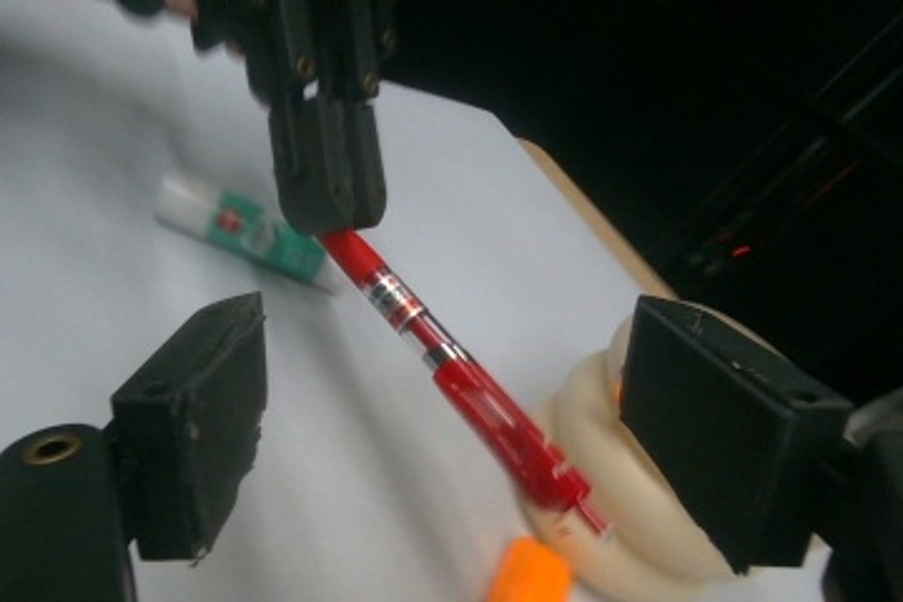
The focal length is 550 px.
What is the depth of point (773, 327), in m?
1.65
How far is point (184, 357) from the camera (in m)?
0.07
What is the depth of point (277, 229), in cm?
26.1
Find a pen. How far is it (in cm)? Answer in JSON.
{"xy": [450, 364], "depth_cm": 15.1}
